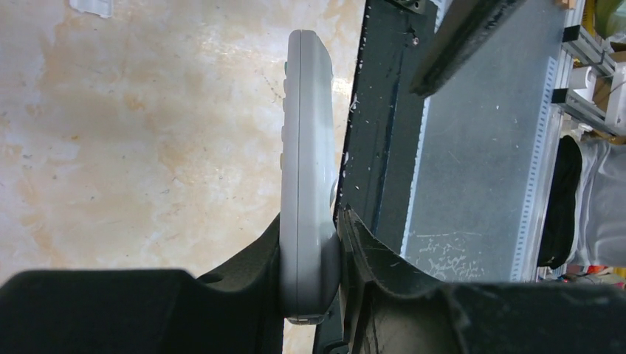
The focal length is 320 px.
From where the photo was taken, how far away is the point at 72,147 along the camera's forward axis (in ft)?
0.721

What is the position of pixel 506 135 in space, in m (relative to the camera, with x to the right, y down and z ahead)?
(0.332, -0.074, 0.557)

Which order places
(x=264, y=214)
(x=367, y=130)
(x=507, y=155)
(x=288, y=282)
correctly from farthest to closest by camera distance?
(x=507, y=155) > (x=367, y=130) > (x=264, y=214) > (x=288, y=282)

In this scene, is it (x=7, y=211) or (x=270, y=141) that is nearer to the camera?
(x=7, y=211)

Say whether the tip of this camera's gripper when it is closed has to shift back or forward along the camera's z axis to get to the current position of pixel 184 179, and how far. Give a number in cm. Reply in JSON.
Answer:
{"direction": "forward", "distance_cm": 11.6}

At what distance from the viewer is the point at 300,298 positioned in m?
0.097

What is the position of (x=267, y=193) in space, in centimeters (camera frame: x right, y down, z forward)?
(-4.9, 1.6, 31.1)

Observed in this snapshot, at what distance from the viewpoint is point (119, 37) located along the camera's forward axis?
22.8 cm

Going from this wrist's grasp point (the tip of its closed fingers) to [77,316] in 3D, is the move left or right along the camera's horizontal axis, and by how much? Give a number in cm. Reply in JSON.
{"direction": "left", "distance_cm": 2.3}

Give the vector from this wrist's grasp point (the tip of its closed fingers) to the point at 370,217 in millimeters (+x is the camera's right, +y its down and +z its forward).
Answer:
(63, 30, 240)

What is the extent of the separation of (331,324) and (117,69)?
1.094ft

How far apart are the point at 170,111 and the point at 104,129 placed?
0.157 ft

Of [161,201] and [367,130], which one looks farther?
[367,130]

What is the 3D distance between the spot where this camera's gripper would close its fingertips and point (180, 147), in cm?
16.4

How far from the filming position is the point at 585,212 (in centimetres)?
85.9

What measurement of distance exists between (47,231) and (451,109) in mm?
468

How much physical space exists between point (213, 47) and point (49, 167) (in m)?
0.149

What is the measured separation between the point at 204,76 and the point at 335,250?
0.707ft

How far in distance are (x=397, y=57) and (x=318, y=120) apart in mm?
303

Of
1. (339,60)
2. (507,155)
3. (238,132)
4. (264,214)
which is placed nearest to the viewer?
(238,132)

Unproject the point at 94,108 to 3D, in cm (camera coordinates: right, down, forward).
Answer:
(-15.9, -4.9, 22.4)

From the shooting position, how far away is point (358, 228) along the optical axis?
130mm

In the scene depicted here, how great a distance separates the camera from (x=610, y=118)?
777 mm

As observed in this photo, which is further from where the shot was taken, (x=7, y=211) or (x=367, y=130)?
(x=367, y=130)

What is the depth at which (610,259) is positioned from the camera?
819 millimetres

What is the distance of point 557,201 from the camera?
0.823 meters

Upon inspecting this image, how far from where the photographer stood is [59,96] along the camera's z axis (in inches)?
8.36
